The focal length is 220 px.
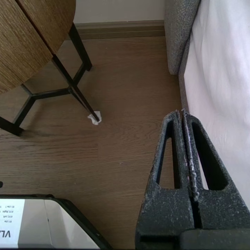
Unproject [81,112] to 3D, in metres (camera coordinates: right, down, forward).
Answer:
(-0.155, -0.043, 0.838)

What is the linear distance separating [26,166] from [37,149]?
0.217 ft

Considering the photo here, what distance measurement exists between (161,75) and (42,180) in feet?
1.868

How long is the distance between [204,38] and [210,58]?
0.154ft

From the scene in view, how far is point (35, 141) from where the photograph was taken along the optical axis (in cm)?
84.0

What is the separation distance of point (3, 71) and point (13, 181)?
22.60 inches

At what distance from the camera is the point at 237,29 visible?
241 millimetres

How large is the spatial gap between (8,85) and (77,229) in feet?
1.012

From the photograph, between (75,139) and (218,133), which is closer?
(218,133)

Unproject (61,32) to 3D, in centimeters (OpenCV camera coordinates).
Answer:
(-10.7, -15.9, 40.3)

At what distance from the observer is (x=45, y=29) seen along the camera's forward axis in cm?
36.9

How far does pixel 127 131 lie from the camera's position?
79.7 cm

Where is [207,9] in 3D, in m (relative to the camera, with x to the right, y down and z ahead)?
(0.132, -0.186, 0.343)

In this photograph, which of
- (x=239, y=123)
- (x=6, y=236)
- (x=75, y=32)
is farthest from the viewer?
(x=75, y=32)

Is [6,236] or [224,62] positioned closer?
[224,62]

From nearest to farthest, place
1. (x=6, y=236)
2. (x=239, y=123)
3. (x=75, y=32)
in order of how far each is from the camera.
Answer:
(x=239, y=123) → (x=6, y=236) → (x=75, y=32)

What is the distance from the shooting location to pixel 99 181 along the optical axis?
77.2cm

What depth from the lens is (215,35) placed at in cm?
30.2

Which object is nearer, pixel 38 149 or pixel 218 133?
pixel 218 133

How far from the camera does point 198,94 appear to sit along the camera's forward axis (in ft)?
1.319

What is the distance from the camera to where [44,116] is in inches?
33.74

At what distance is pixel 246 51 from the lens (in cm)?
22.7

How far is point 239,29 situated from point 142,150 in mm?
573
